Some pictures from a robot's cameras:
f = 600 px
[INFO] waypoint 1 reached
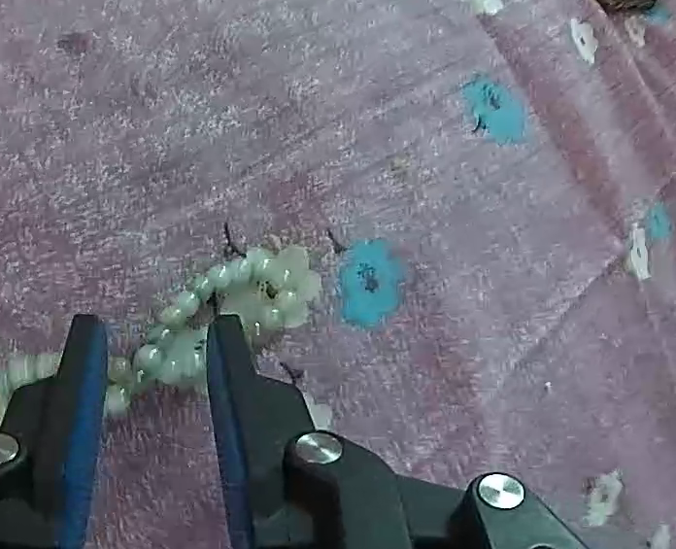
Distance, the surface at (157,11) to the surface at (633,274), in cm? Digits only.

20.0

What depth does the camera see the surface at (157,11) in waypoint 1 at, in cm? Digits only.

15.1

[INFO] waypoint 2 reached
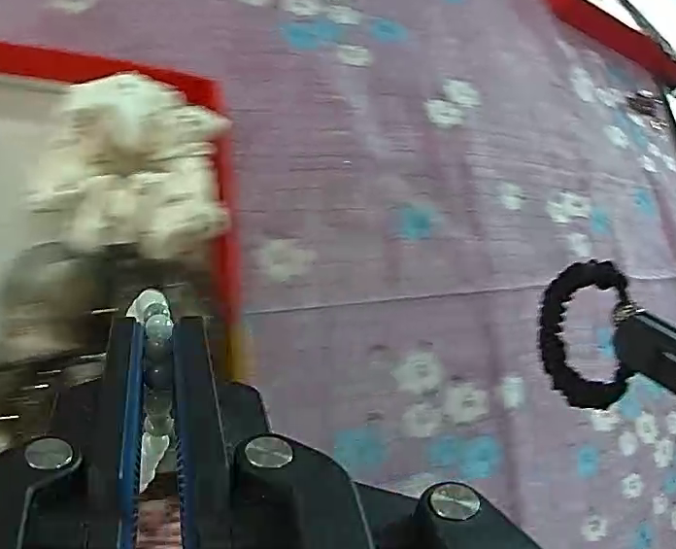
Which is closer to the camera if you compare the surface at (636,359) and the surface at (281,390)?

surface at (636,359)

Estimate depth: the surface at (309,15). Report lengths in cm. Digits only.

37.1

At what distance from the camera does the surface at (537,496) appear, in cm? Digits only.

31.9

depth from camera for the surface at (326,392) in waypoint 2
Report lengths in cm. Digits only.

28.0

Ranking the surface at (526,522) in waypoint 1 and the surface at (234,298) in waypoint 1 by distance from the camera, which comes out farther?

surface at (234,298) in waypoint 1

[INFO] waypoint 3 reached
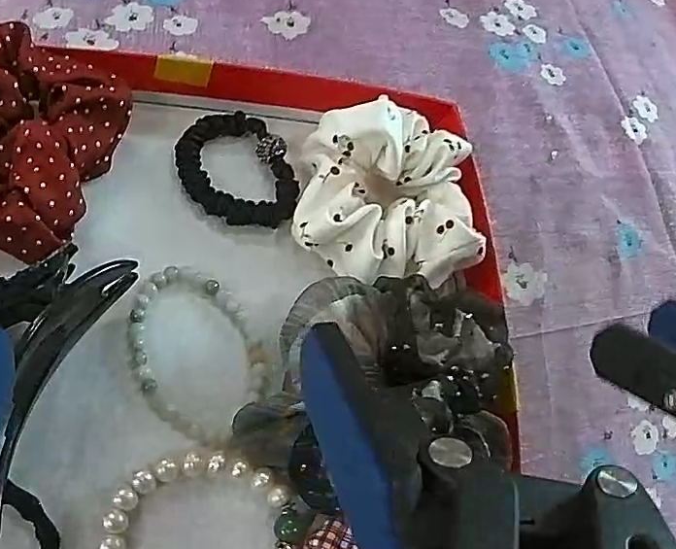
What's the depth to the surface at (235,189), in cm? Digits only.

25.3

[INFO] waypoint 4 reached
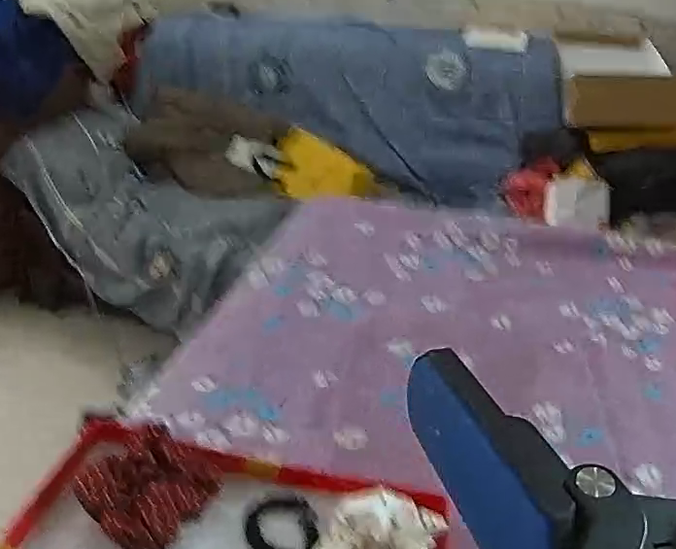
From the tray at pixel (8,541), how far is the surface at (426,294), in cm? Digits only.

49.4

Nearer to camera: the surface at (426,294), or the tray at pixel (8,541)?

tray at pixel (8,541)

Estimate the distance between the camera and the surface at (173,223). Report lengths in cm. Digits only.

152.1

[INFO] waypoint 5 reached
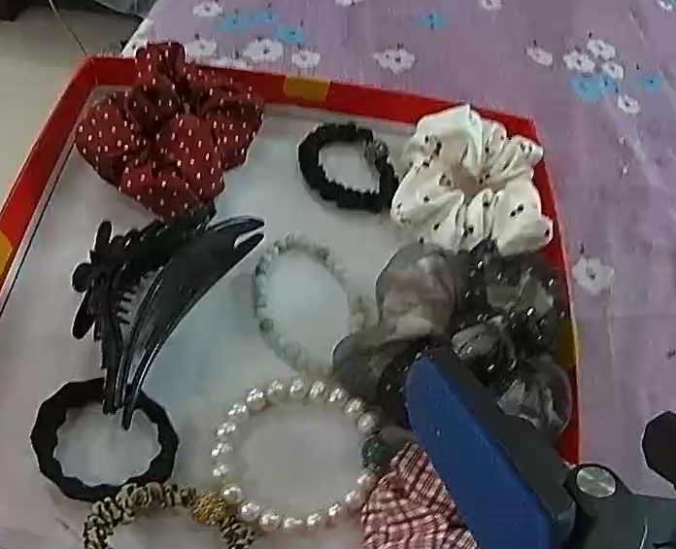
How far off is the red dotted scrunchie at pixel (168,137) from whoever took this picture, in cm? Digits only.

27.8

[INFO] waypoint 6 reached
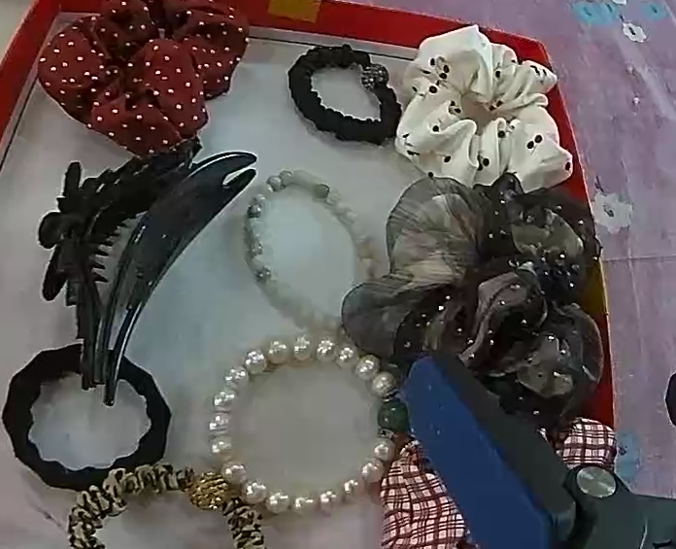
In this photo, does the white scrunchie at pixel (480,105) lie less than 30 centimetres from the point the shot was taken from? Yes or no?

Yes.

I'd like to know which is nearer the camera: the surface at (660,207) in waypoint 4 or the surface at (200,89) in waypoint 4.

surface at (660,207) in waypoint 4

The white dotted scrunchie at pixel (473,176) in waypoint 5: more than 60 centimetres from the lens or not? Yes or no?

No.

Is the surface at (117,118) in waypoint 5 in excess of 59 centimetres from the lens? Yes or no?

No.

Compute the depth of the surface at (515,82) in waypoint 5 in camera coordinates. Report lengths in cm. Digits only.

38.8

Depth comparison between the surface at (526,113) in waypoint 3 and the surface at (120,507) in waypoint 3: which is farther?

surface at (526,113) in waypoint 3

